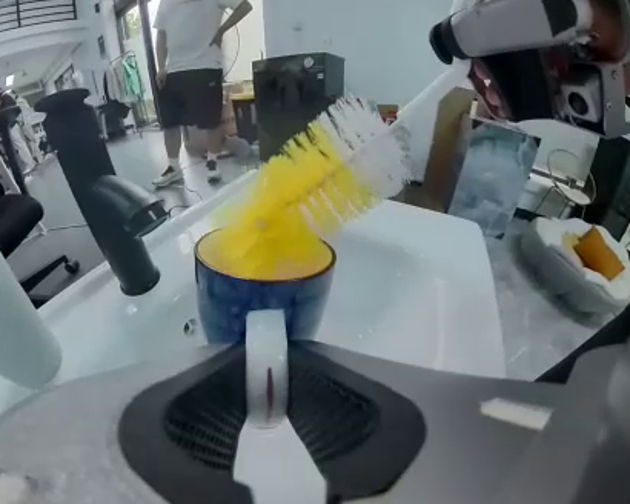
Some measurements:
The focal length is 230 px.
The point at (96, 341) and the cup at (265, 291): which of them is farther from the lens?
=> The point at (96, 341).
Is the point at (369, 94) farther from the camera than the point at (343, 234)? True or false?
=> True.
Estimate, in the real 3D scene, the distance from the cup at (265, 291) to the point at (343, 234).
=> 0.22 meters.
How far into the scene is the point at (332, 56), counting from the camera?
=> 1.34 meters.
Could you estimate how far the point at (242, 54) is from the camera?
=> 2.10 meters.
